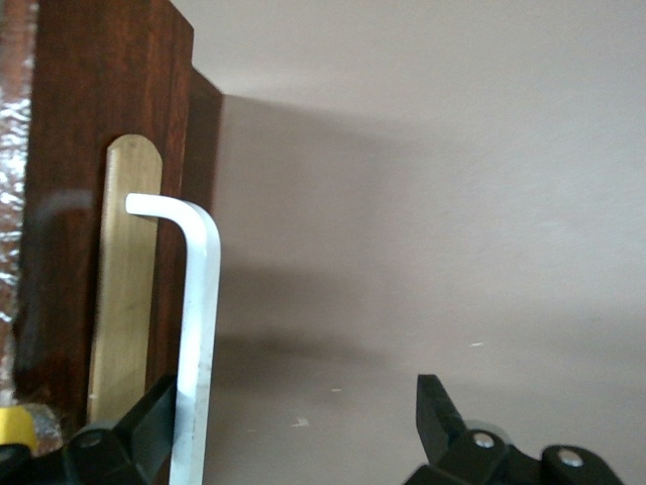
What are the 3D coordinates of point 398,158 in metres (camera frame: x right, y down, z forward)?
(0.049, -0.061, 0.269)

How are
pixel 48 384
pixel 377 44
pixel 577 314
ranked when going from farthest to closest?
pixel 377 44 → pixel 577 314 → pixel 48 384

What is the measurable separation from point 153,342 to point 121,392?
2.4 cm

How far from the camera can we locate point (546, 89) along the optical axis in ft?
0.825

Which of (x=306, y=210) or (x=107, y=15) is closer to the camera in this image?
(x=107, y=15)

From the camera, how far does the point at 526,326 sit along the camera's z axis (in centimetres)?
25.5

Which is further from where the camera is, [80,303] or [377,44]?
[377,44]

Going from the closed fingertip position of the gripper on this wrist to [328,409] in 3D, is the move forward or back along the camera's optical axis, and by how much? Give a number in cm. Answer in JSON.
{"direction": "forward", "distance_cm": 11.4}

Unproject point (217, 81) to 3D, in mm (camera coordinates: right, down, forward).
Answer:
(-81, -124, 292)

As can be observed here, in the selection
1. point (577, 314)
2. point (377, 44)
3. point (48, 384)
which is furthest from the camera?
point (377, 44)

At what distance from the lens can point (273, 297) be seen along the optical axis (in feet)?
0.936

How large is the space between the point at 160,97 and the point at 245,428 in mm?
234

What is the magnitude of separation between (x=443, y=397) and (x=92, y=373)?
12.6 centimetres

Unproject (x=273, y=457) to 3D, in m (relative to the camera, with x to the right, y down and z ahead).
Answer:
(-0.039, 0.155, 0.287)

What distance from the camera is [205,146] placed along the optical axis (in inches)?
11.43

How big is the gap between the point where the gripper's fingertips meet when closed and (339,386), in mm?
120

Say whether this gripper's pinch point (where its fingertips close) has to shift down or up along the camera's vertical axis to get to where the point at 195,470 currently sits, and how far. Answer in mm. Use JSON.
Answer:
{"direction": "down", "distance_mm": 18}

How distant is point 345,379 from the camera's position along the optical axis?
27.6 cm

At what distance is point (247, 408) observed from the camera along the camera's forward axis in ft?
0.951

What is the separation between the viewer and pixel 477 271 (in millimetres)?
260

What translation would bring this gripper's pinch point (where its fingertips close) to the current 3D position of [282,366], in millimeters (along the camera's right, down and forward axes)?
(-22, 25, 120)

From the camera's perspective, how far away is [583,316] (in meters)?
0.248

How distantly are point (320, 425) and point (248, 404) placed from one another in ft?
0.182

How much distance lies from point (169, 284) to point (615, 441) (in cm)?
28.3

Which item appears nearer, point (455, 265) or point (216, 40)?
point (455, 265)

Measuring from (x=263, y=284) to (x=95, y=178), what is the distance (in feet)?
0.522

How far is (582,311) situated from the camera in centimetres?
24.8
